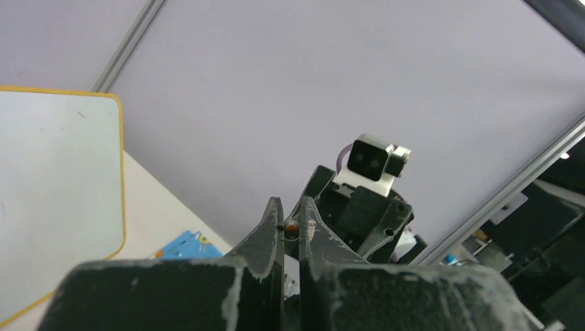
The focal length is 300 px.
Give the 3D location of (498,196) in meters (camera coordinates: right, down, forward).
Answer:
(0.514, 0.076, 0.755)

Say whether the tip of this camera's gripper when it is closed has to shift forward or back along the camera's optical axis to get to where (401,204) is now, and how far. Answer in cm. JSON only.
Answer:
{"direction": "forward", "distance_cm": 14.5}

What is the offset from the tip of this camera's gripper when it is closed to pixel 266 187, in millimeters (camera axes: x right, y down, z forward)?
(-86, 42, 706)

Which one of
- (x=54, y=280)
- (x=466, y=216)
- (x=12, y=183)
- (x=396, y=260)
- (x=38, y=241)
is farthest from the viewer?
(x=466, y=216)

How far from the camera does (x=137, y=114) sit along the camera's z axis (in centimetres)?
87.4

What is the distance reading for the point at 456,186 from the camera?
0.78m

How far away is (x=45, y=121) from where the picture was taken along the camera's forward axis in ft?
1.21

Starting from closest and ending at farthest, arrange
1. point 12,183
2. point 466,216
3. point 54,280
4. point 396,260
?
point 12,183 < point 54,280 < point 396,260 < point 466,216

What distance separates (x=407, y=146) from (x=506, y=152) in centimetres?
24.1

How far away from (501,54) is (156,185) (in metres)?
0.93

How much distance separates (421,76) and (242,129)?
1.603 feet

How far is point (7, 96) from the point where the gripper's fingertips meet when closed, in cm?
37.6

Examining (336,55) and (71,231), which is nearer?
(71,231)

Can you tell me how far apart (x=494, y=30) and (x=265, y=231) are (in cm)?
83.9

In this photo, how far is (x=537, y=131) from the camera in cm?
72.3

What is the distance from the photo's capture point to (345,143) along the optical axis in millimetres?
799

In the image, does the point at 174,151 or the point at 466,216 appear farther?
the point at 174,151

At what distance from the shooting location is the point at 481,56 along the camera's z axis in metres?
0.71

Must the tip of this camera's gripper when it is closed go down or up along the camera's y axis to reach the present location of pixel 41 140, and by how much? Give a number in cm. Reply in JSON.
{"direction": "up", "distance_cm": 5.1}

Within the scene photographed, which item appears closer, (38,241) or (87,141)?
(38,241)

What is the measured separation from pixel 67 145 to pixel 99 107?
7.9 centimetres

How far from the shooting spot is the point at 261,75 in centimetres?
80.1

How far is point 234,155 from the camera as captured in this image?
852 millimetres

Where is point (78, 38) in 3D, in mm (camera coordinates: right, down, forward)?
(-522, -307, 703)

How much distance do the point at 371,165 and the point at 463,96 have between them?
551mm

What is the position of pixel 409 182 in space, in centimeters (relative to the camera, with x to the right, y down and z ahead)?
(29.8, 4.2, 79.1)

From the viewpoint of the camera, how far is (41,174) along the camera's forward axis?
372mm
